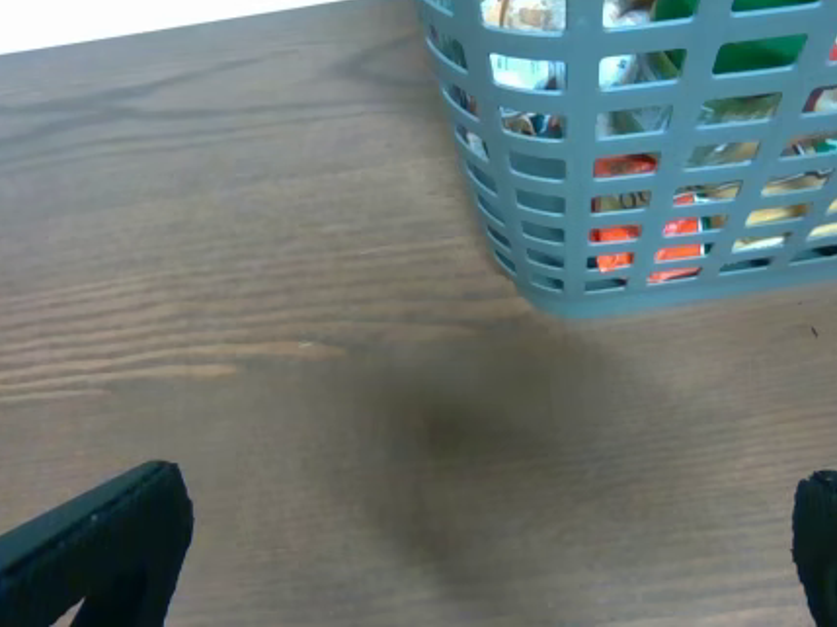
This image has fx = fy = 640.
The along-axis distance from the fingertips to the basket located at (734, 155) works out to 6.3 inches.
Lining my fingers up with the basket takes a sideways move of 3.6 inches right.
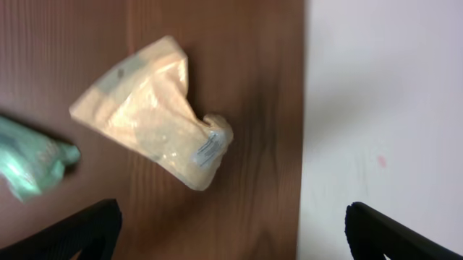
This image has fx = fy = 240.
The along-axis distance from the fingertips to the teal packet works out to 5.7 inches.
Lining my fingers up with the teal packet takes a sideways move of 8.5 inches left.
